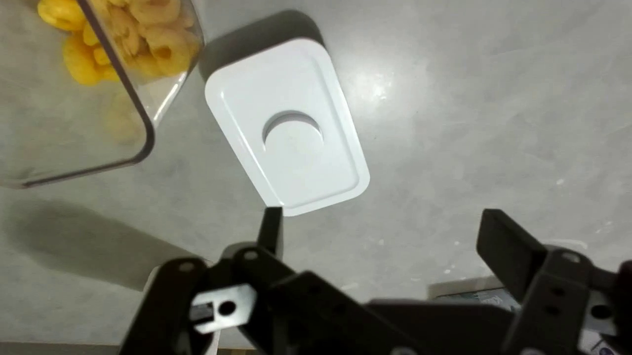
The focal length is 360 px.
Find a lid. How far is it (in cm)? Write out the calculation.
Location: (252, 81)
Endpoints: (235, 151), (348, 109)
Apparent size = √((348 - 235)² + (151 - 109)²) = 121 px
True size ≈ 10.5 cm
Distance = focal length × true size / apparent size = 360 × 10.5 / 121 = 31.2 cm
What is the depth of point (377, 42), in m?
0.303
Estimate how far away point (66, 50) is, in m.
0.255
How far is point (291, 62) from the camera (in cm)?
27.6
